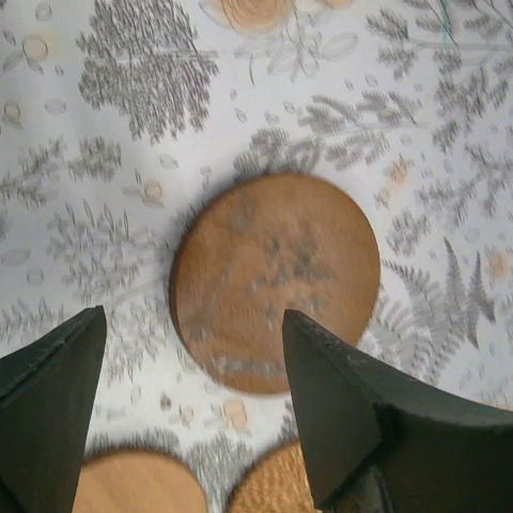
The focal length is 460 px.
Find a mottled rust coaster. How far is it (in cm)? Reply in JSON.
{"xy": [277, 251], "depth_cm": 21.4}
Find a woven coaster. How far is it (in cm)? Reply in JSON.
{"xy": [274, 488], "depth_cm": 24.7}
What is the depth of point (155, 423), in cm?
22.3
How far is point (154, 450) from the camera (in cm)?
22.3
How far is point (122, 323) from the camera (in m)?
0.21
